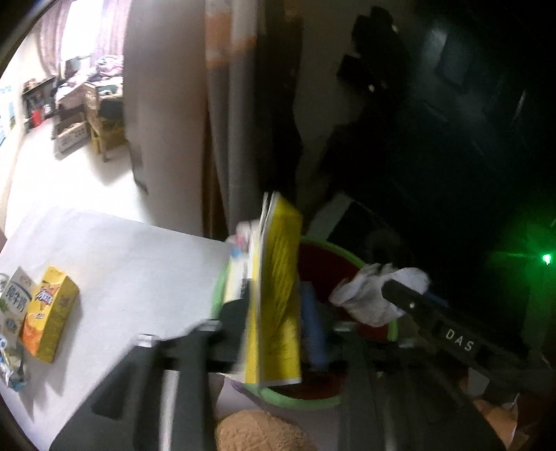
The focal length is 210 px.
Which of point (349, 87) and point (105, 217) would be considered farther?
point (349, 87)

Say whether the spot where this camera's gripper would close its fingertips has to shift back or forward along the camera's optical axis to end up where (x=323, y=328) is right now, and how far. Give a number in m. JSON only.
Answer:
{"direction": "back", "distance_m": 0.049}

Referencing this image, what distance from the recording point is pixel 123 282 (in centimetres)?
23.6

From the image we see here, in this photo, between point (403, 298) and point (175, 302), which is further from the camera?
point (175, 302)

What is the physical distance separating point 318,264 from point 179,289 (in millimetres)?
229

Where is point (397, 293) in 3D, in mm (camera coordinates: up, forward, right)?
(-50, 154, 99)

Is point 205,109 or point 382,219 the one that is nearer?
point 205,109

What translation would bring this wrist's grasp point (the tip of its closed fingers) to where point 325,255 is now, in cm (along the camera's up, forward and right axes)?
(-0.1, 21.9, 7.9)

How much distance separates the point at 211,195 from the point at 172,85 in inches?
8.11

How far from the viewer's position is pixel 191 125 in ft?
0.90

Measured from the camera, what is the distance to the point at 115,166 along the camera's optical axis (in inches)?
40.90

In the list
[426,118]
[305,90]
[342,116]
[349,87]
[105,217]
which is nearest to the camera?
[105,217]

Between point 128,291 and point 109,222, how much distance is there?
145 mm

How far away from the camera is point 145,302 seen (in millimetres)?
231

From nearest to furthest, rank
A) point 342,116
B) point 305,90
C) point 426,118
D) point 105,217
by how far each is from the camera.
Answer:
point 105,217, point 305,90, point 342,116, point 426,118

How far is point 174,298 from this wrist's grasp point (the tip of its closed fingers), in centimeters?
18.4

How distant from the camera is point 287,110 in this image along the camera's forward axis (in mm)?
279

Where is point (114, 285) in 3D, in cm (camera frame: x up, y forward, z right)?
(-7.2, 22.9, -22.7)

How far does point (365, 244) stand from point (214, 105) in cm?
103.5

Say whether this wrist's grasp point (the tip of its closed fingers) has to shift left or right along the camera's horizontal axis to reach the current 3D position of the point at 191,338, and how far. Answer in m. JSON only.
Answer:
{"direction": "left", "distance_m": 0.032}

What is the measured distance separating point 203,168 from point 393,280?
300mm

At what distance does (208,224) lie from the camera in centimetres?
39.8

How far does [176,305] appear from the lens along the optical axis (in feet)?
0.79

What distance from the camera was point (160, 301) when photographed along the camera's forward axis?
23.8cm

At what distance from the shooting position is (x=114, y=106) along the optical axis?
0.83 metres

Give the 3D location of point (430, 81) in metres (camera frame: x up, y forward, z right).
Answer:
(0.744, 0.641, 0.744)

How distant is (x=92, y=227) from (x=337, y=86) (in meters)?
0.62
